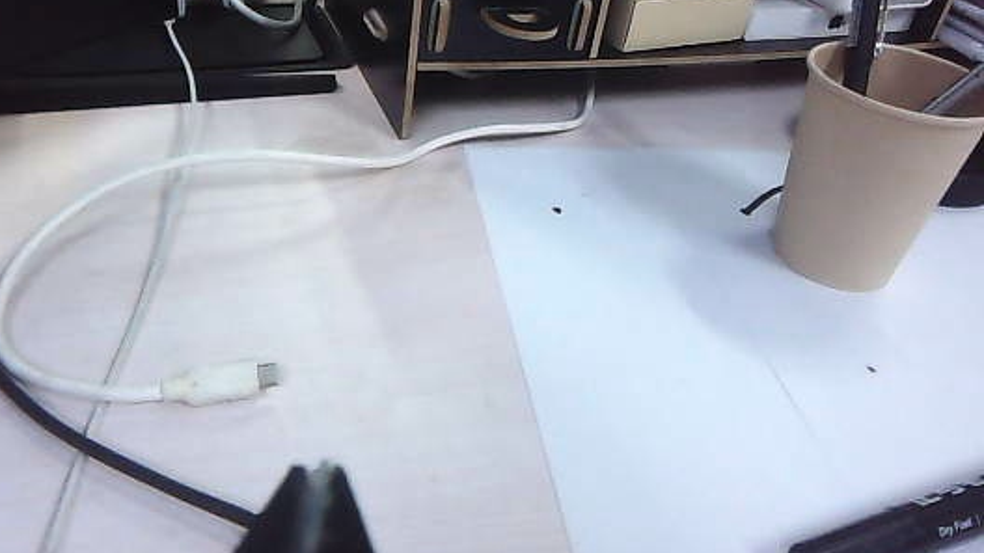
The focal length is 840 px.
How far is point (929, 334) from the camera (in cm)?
35.8
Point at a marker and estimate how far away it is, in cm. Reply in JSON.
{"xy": [936, 522], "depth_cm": 26.0}
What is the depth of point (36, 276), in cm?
34.5
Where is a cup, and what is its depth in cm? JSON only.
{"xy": [874, 162], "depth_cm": 34.1}
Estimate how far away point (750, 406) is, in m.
0.314
